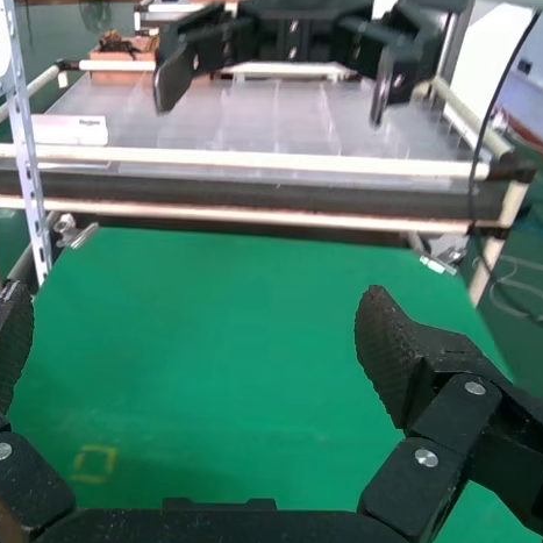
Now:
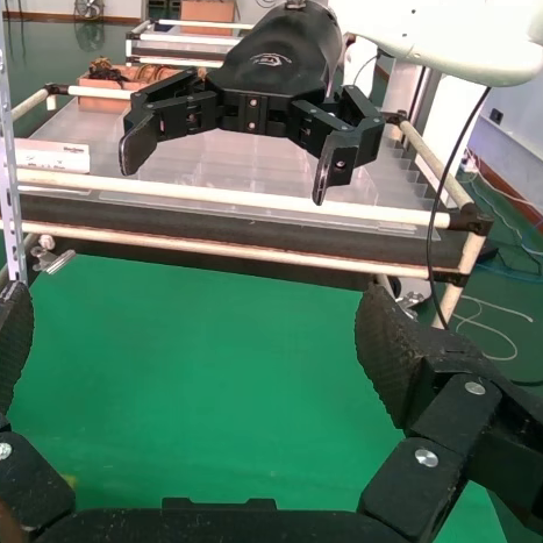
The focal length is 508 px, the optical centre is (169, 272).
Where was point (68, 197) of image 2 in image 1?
[86, 171]
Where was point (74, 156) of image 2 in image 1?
[91, 129]
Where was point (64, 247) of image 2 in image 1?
[87, 221]
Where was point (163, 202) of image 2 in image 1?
[185, 171]
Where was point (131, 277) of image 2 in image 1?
[158, 246]
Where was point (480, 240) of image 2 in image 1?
[523, 189]
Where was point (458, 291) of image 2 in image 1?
[500, 244]
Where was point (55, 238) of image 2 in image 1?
[75, 216]
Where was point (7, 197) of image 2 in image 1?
[26, 170]
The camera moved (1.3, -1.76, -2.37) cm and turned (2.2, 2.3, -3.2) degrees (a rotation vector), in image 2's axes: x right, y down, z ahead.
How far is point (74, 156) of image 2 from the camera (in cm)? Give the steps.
Match in image 1: (91, 129)
Lens distortion: small
Without the rotation = (91, 129) rotated by (-2.2, -2.3, 3.2) degrees = (78, 144)
Disparity in y = 144 − 156 = -12 px
Pixels from centre = 144 − 272 = -128 px
Depth = (focal length × move down − pixels from centre × move ahead) / disparity = (508 × (-1.76) − (-128) × (-2.37)) / (-12) = (-894.08 − 303.36) / (-12) = -1197.44 / (-12) = 99.8 cm
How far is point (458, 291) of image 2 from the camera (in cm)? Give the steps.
Match in image 1: (500, 244)
Lens distortion: small
Without the rotation = (500, 244) rotated by (-2.2, -2.3, 3.2) degrees = (472, 281)
Disparity in x = 472 − 458 = 14 px
Pixels from centre = 472 − 169 = 303 px
Depth = (focal length × move right − pixels from centre × move ahead) / disparity = (508 × 1.3 − 303 × (-2.37)) / 14 = (660.4 − (-718.11)) / 14 = 1378.51 / 14 = 98.5 cm
